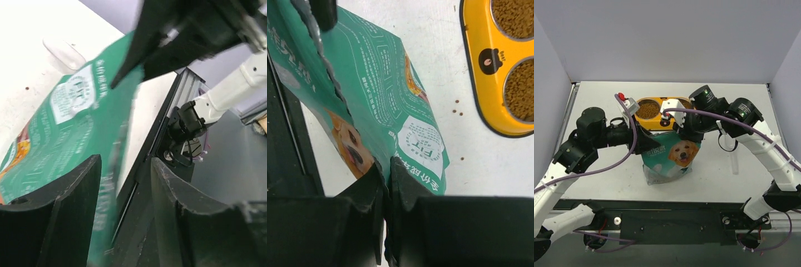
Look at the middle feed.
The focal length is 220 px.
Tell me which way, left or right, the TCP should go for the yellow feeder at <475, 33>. right
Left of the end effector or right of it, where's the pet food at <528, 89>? right
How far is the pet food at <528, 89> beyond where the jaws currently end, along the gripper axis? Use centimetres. 27.5 centimetres
